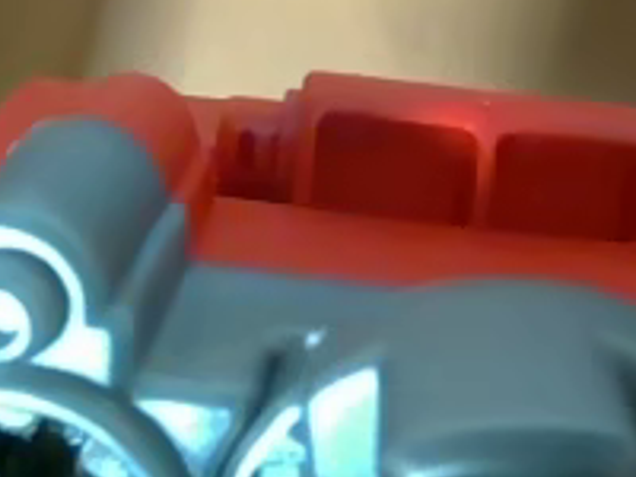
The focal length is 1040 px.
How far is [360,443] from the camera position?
0.059 meters

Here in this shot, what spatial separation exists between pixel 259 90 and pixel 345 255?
169 millimetres

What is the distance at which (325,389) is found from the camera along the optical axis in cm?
6.0

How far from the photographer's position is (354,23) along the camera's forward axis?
23.8cm

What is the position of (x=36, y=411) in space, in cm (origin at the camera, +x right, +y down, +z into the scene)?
(-1.6, 1.0, 6.2)

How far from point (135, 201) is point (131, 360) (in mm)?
12

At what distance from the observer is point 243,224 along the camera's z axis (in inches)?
3.28

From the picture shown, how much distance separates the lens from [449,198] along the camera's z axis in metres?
0.101

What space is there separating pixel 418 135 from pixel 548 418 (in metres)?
0.049

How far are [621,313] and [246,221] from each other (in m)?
0.033

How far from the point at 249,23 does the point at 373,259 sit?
174mm

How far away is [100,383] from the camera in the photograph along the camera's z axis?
0.063 meters

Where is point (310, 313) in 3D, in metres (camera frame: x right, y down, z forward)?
(0.000, 0.005, 0.070)

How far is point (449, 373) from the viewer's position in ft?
0.193

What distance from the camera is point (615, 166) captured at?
97 millimetres

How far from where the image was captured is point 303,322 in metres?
0.069

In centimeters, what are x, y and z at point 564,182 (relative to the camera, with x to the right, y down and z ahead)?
(2.4, -0.5, 9.8)
